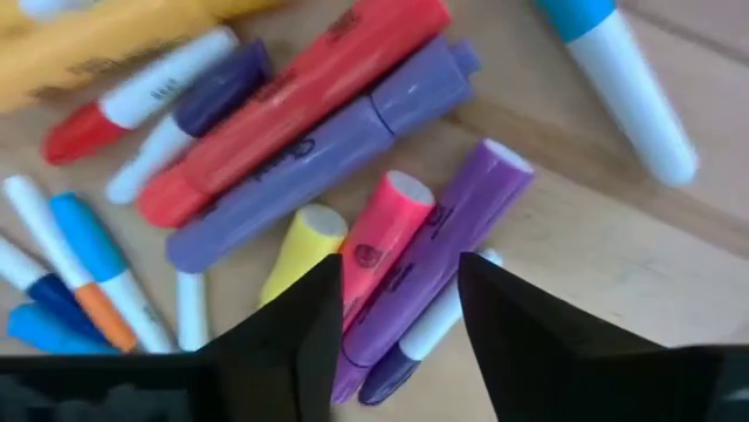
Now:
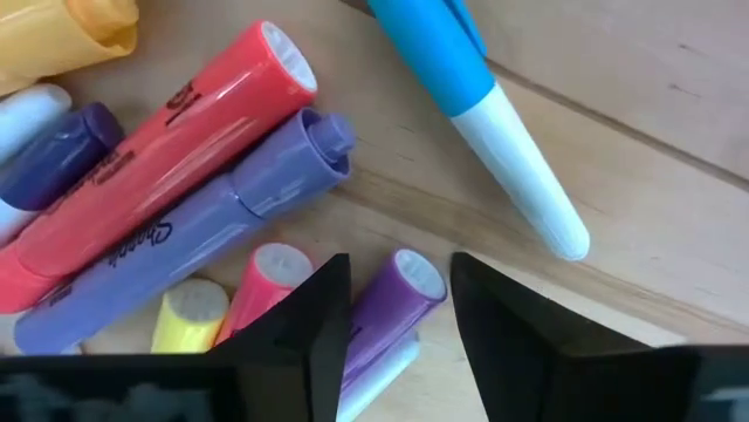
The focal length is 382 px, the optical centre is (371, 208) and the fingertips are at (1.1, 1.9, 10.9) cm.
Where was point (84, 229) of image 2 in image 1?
[240, 147]
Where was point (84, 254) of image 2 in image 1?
[237, 171]
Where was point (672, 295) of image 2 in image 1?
out of view
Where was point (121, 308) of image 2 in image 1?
[256, 224]
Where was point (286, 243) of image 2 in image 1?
[404, 171]
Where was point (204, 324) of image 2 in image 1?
[329, 238]
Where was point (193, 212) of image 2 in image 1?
[335, 129]
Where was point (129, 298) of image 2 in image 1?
[265, 213]
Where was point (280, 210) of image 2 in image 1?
[411, 127]
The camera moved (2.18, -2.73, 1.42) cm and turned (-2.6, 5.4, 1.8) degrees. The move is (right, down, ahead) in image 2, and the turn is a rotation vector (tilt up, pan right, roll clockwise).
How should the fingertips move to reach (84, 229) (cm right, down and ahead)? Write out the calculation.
Same point in image 1: (240, 147)
Lens distortion: small
Corrected for the turn = (240, 147) rotated by (2.6, -5.4, -1.8) degrees = (195, 131)
Shift in x = 195 - 84 = 111 px
Pixels from centre = 195 - 371 = -176 px
Depth = (focal length * move right - pixels from centre * move ahead) / shift = (382 * 2.18 - (-176) * 1.42) / 111 = (832.76 - (-249.92)) / 111 = 1082.68 / 111 = 9.8 cm
Right of the camera = (x - centre x) * depth / focal length = (84 - 371) * 9.8 / 382 = -7.4 cm
Down from the camera = (y - centre y) * depth / focal length = (229 - 208) * 9.8 / 382 = 0.5 cm
From the fingertips = (right, down, depth) - fingertips = (-7.4, 0.5, 9.8) - (1.1, 1.9, 10.9) = (-8.5, -1.4, -1.1) cm
Is that point where the fingertips would close? no
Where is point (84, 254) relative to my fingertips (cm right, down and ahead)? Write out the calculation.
Same point in image 1: (237, 171)
Lens distortion: small
Corrected for the turn = (237, 171) rotated by (2.6, -5.4, -1.8) degrees = (193, 157)
Shift in x = 193 - 84 = 109 px
Pixels from centre = 193 - 371 = -178 px
Depth = (focal length * move right - pixels from centre * move ahead) / shift = (382 * 2.18 - (-178) * 1.42) / 109 = (832.76 - (-252.76)) / 109 = 1085.52 / 109 = 10.0 cm
Right of the camera = (x - centre x) * depth / focal length = (84 - 371) * 10.0 / 382 = -7.5 cm
Down from the camera = (y - centre y) * depth / focal length = (254 - 208) * 10.0 / 382 = 1.2 cm
From the fingertips = (right, down, depth) - fingertips = (-7.5, 1.2, 10.0) - (1.1, 1.9, 10.9) = (-8.6, -0.7, -0.9) cm
Is that point where the fingertips would close? no
